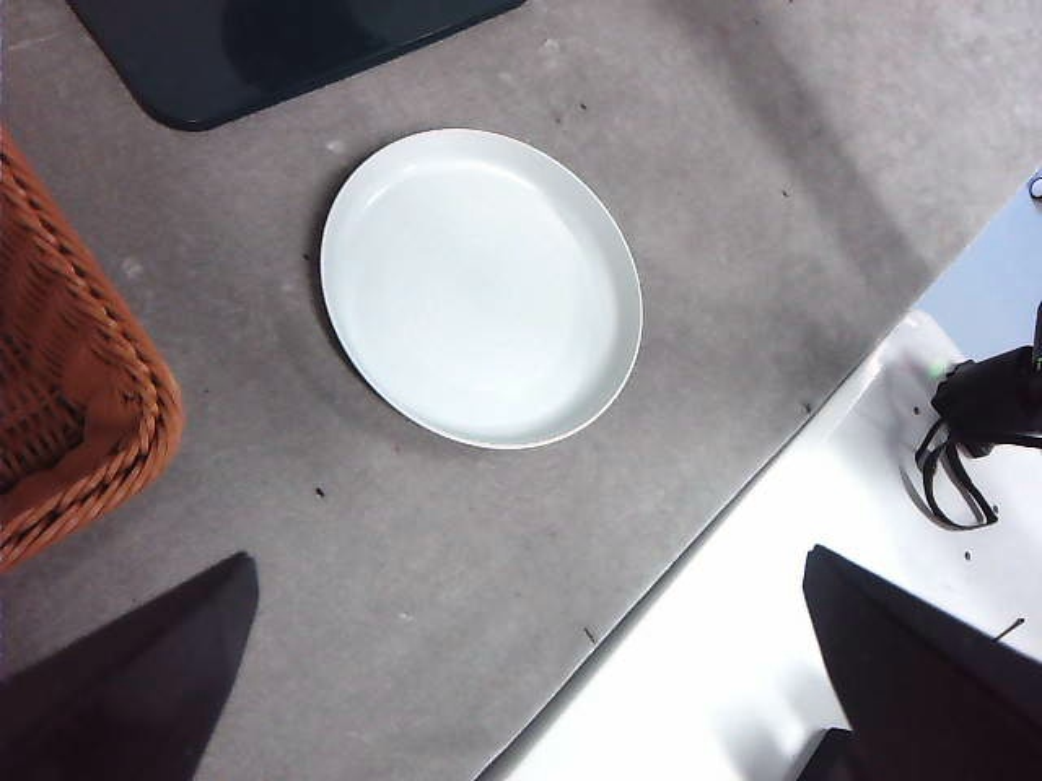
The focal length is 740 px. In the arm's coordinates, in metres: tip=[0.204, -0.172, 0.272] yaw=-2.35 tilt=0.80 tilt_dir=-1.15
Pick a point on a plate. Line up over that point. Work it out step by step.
Plate: at (481, 287)
Where the gripper would land: (345, 645)
Gap right in the picture ≈ 0.057 m
Gap up in the picture ≈ 0.193 m
Picture right, in the arm's axes = (cos(yaw), sin(yaw)) = (cos(-2.35), sin(-2.35)) = (-0.703, -0.711)
Picture up, in the arm's axes = (-sin(yaw), cos(yaw)) = (0.711, -0.703)
Move = gap right × picture right + gap up × picture up = 0.057 × (-0.703, -0.711) + 0.193 × (0.711, -0.703) = (0.097, -0.176) m
New position = tip + move = (0.204, -0.172) + (0.097, -0.176) = (0.301, -0.348) m
Distance to move = √(0.097² + (-0.176)²) = 0.201 m
Lined up already (within 0.02 m)? 0.201 ≥ 0.02, so no
